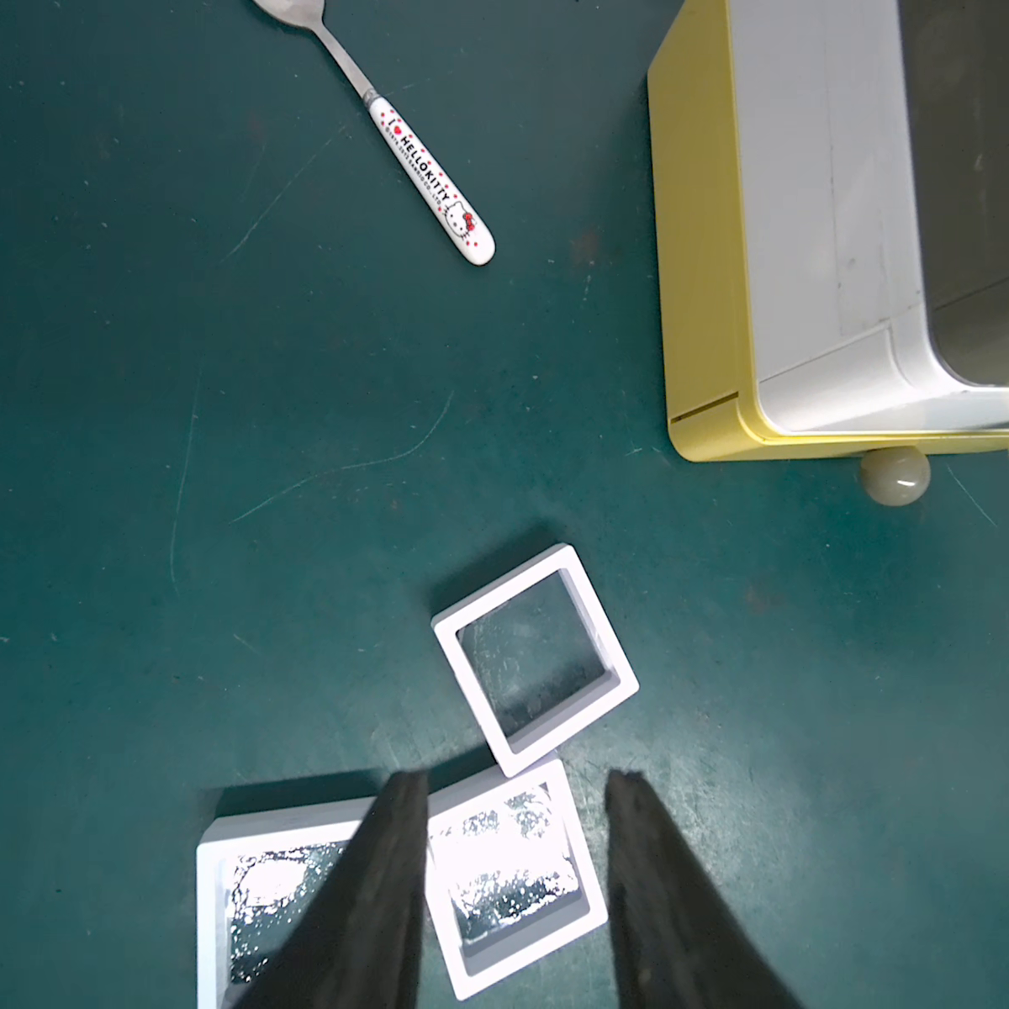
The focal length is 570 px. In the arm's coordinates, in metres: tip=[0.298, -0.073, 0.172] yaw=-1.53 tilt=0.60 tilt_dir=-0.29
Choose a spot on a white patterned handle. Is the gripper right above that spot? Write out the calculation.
White patterned handle: at (463, 225)
Going straight down, the gripper lands at: (446, 656)
Offset right in the picture ≈ 0.006 m
Offset up in the picture ≈ 0.177 m
Picture right, in the arm's axes = (cos(yaw), sin(yaw)) = (cos(-1.53), sin(-1.53)) = (0.041, -0.999)
Picture up, in the arm's axes = (-sin(yaw), cos(yaw)) = (0.999, 0.041)
Move = offset right · picture right + offset up · picture up = 0.006 · (0.041, -0.999) + 0.177 · (0.999, 0.041) = (0.177, 0.001) m
Target = tip + move = (0.298, -0.073) + (0.177, 0.001) = (0.475, -0.072) m
Length of the move = √(0.177² + 0.001²) = 0.177 m
Lined up (within 0.02 m)? 0.177 ≥ 0.02, so no
